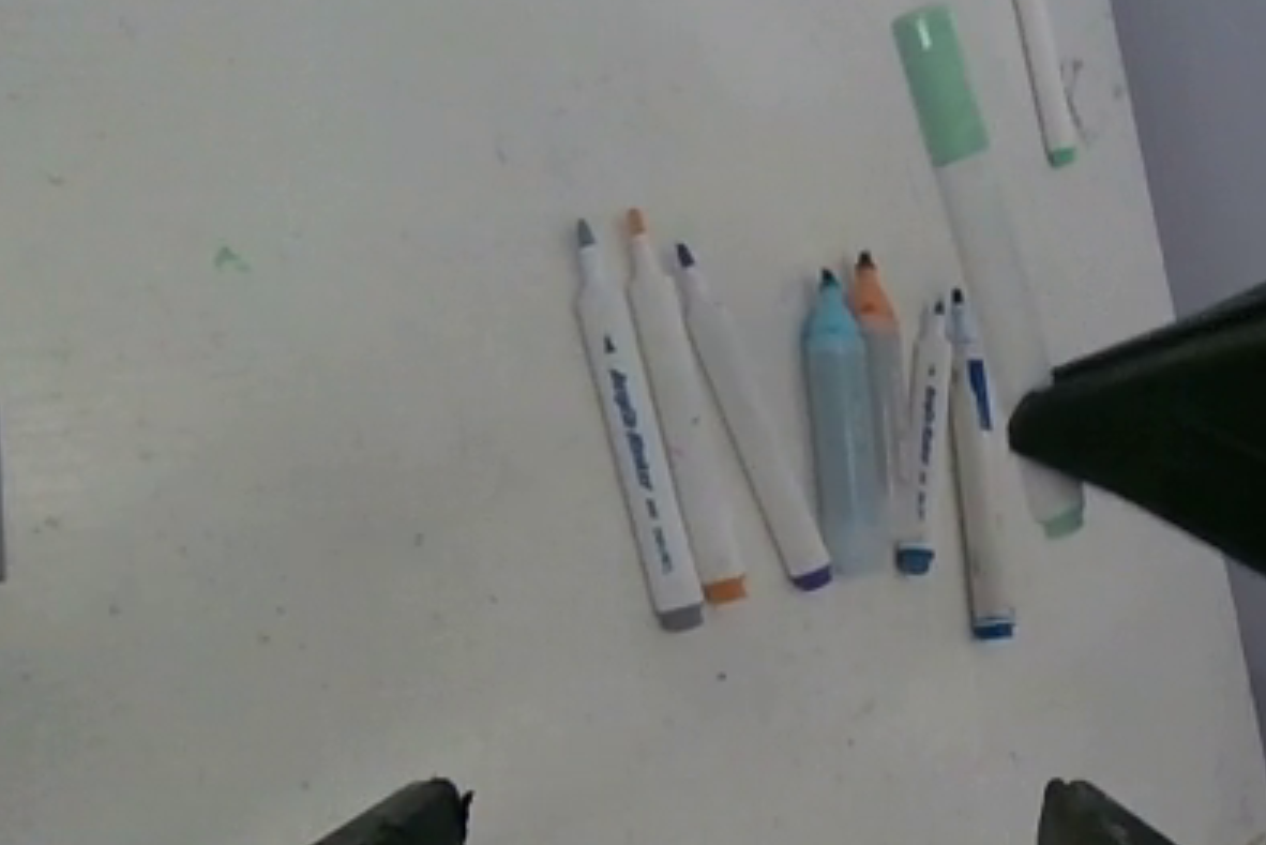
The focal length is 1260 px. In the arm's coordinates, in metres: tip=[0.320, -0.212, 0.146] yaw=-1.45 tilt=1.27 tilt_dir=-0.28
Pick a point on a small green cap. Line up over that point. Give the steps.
Small green cap: at (927, 43)
Spot straight below the gripper: (185, 816)
Error right in the picture ≈ 0.075 m
Error up in the picture ≈ 0.154 m
Picture right, in the arm's axes = (cos(yaw), sin(yaw)) = (cos(-1.45), sin(-1.45)) = (0.121, -0.993)
Picture up, in the arm's axes = (-sin(yaw), cos(yaw)) = (0.993, 0.121)
Move = error right * picture right + error up * picture up = 0.075 * (0.121, -0.993) + 0.154 * (0.993, 0.121) = (0.162, -0.056) m
New position = tip + move = (0.320, -0.212) + (0.162, -0.056) = (0.482, -0.268) m
Distance to move = sqrt(0.162^2 + (-0.056)^2) = 0.171 m
Lined up already (within 0.02 m)? 0.171 >= 0.02, so no
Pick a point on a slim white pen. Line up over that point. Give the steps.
Slim white pen: at (599, 306)
Spot straight below the gripper: (185, 816)
Error right in the picture ≈ 0.091 m
Error up in the picture ≈ 0.135 m
Picture right, in the arm's axes = (cos(yaw), sin(yaw)) = (cos(-1.45), sin(-1.45)) = (0.121, -0.993)
Picture up, in the arm's axes = (-sin(yaw), cos(yaw)) = (0.993, 0.121)
Move = error right * picture right + error up * picture up = 0.091 * (0.121, -0.993) + 0.135 * (0.993, 0.121) = (0.145, -0.074) m
New position = tip + move = (0.320, -0.212) + (0.145, -0.074) = (0.465, -0.286) m
Distance to move = sqrt(0.145^2 + (-0.074)^2) = 0.163 m
Lined up already (within 0.02 m)? 0.163 >= 0.02, so no
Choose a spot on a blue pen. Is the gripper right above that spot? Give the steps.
Blue pen: at (837, 348)
Spot straight below the gripper: (185, 816)
Error right in the picture ≈ 0.191 m
Error up in the picture ≈ 0.157 m
Picture right, in the arm's axes = (cos(yaw), sin(yaw)) = (cos(-1.45), sin(-1.45)) = (0.121, -0.993)
Picture up, in the arm's axes = (-sin(yaw), cos(yaw)) = (0.993, 0.121)
Move = error right * picture right + error up * picture up = 0.191 * (0.121, -0.993) + 0.157 * (0.993, 0.121) = (0.179, -0.171) m
New position = tip + move = (0.320, -0.212) + (0.179, -0.171) = (0.499, -0.383) m
Distance to move = sqrt(0.179^2 + (-0.171)^2) = 0.248 m
Lined up (within 0.02 m)? 0.248 >= 0.02, so no
